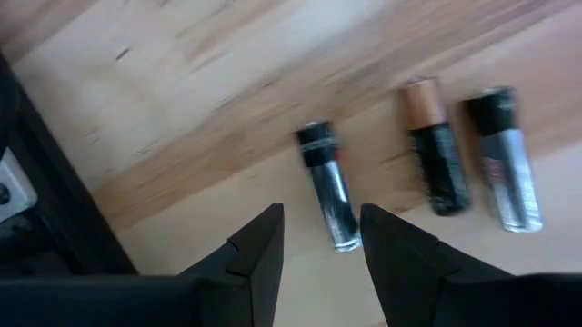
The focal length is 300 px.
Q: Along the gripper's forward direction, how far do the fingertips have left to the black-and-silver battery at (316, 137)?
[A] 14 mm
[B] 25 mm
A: [A]
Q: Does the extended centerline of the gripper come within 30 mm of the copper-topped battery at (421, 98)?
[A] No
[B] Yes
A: [A]
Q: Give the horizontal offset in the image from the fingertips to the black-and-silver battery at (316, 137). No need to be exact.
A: left 2 mm
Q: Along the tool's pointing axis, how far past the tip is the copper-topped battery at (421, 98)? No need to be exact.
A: 8 mm
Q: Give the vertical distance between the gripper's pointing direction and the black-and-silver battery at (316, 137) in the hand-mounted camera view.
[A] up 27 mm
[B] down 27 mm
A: [A]
